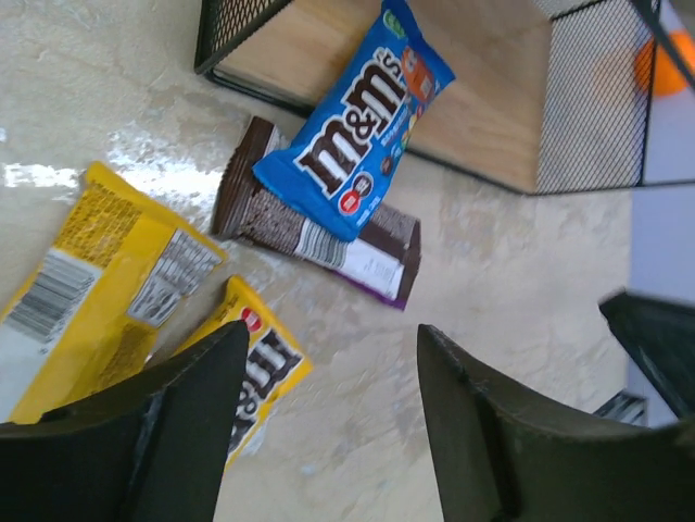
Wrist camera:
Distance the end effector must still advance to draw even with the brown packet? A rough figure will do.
9 centimeters
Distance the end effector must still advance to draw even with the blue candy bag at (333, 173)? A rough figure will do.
9 centimeters
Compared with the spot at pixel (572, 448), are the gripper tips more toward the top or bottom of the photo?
Top
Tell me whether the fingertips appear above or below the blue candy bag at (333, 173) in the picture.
Below
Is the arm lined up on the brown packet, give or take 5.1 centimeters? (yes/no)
No
